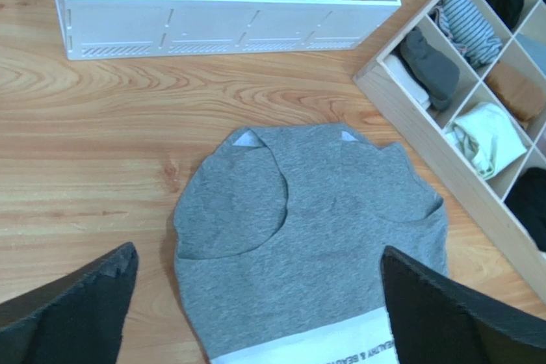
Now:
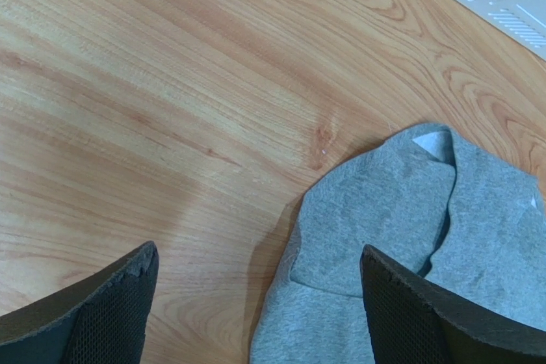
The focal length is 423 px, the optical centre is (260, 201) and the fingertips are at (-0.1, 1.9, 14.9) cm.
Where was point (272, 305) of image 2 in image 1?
[179, 277]
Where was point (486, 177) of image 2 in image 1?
[294, 141]
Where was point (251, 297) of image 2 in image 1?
[171, 281]
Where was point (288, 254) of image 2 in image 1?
[178, 246]
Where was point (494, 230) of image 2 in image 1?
[326, 168]
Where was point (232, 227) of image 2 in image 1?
[138, 247]
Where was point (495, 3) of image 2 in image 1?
[239, 44]
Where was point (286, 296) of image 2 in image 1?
[187, 269]
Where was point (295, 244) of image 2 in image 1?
[179, 239]
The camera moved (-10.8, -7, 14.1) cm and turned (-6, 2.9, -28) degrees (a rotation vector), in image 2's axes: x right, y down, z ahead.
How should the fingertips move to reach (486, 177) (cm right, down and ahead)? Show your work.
Match in image 1: (294, 141)
Lens distortion: small
Without the rotation = (294, 141) rotated by (6, -2.9, 28) degrees = (309, 115)
Parallax in x = 309 - 486 = -177 px
Pixels from centre = 309 - 260 = 49 px
Depth = (focal length * move right - pixels from centre * move ahead) / parallax = (423 * (-10.8) - 49 * 14.1) / (-177) = (-4568.4 - 690.9) / (-177) = -5259.3 / (-177) = 29.7 cm
Right of the camera ≈ 16.0 cm
Down from the camera ≈ -1.6 cm
From the fingertips = (right, down, depth) - fingertips = (16.0, -1.6, 29.7) - (-0.1, 1.9, 14.9) = (16.1, -3.5, 14.8) cm
If I closed now, would that point be between the fingertips? no
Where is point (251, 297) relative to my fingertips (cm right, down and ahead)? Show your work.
Match in image 1: (171, 281)
Lens distortion: small
Without the rotation = (171, 281) rotated by (6, -2.9, 28) degrees = (133, 182)
Parallax in x = 133 - 251 = -118 px
Pixels from centre = 133 - 260 = -127 px
Depth = (focal length * move right - pixels from centre * move ahead) / parallax = (423 * (-10.8) - (-127) * 14.1) / (-118) = (-4568.4 - (-1790.7)) / (-118) = -2777.7 / (-118) = 23.5 cm
Right of the camera = (x - centre x) * depth / focal length = (251 - 260) * 23.5 / 423 = -0.5 cm
Down from the camera = (y - centre y) * depth / focal length = (297 - 201) * 23.5 / 423 = 5.3 cm
From the fingertips = (right, down, depth) - fingertips = (-0.5, 5.3, 23.5) - (-0.1, 1.9, 14.9) = (-0.4, 3.4, 8.6) cm
If I closed now, would that point be between the fingertips? no
